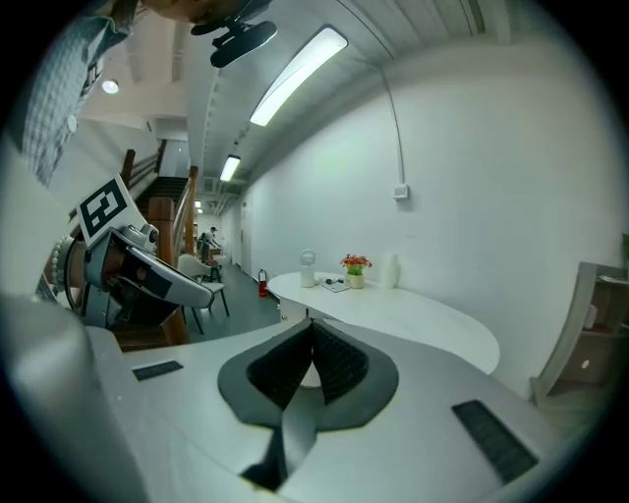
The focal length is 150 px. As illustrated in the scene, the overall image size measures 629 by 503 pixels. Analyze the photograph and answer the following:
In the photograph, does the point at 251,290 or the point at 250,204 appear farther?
the point at 250,204

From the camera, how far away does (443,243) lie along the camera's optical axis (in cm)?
62.6

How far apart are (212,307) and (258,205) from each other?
1.956 metres

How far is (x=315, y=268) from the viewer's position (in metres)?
1.438

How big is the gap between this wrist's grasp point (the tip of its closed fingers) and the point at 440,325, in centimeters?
59.4

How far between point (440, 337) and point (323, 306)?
1.487 feet

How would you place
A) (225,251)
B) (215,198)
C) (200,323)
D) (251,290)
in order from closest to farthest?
1. (200,323)
2. (251,290)
3. (215,198)
4. (225,251)

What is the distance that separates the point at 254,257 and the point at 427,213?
10.030 ft

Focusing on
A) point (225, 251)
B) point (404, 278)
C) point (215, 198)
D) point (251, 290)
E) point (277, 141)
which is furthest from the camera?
point (225, 251)

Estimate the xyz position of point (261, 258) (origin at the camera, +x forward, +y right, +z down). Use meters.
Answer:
(2.644, -0.973, 0.164)

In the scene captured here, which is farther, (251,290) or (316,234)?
(251,290)

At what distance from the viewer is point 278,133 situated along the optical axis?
1872 mm

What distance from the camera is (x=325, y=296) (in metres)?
0.728

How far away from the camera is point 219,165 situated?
2716 mm

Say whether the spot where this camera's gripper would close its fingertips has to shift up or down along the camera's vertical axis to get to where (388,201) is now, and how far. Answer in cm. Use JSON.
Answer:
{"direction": "up", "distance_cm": 35.7}

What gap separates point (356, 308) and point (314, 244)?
3.030 ft

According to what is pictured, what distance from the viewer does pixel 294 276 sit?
3.470 ft

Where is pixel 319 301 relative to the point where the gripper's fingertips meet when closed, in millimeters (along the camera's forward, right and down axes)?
(559, 29, 183)

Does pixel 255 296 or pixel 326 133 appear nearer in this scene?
pixel 326 133

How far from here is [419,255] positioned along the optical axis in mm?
731

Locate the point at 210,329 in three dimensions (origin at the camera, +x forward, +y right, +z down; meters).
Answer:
(1.348, -1.161, 0.889)

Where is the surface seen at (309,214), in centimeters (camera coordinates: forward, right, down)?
(150.3, -6.1, -36.2)

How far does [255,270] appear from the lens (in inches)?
118.55

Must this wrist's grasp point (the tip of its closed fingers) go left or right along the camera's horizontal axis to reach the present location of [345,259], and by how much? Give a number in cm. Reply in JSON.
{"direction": "right", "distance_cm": 18.4}

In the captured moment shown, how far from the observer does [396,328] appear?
17.04 inches

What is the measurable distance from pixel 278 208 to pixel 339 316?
6.051 ft

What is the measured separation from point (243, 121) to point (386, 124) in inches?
74.18
